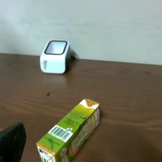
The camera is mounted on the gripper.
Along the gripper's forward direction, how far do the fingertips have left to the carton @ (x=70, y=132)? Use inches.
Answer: The carton @ (x=70, y=132): 4in.
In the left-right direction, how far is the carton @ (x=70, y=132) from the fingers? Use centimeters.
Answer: Probably 4cm to the left.
